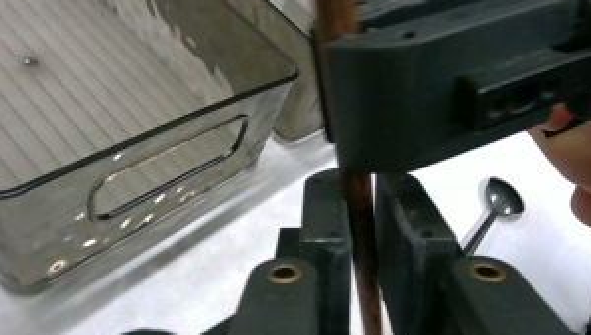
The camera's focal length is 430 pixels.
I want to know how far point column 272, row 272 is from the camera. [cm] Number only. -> 8.3
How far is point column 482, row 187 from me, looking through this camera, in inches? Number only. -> 13.7
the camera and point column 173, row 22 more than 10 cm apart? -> yes
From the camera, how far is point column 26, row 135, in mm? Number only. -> 238
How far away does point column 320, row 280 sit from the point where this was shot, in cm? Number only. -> 8.6
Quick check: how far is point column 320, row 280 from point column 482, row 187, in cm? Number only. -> 30.2
